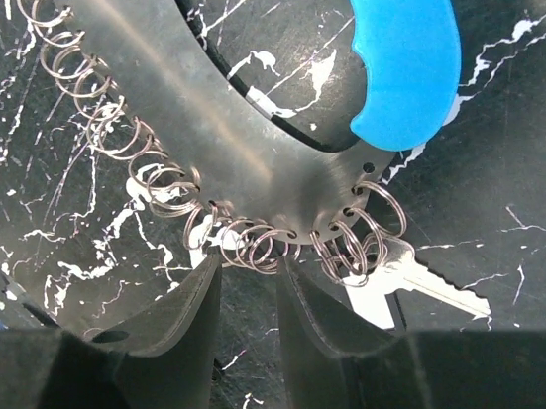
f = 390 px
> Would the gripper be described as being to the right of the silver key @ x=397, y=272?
nope
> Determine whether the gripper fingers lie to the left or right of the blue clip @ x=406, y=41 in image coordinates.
left
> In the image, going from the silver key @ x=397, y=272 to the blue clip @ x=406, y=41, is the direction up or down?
up
